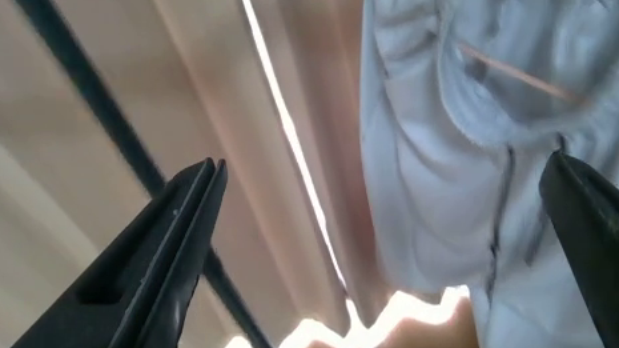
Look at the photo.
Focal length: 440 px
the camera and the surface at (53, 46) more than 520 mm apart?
nope
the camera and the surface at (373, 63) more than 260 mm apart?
yep
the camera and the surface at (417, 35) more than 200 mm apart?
yep
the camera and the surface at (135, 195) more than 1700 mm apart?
nope
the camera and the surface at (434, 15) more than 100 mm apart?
yep
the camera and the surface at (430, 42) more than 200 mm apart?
yep
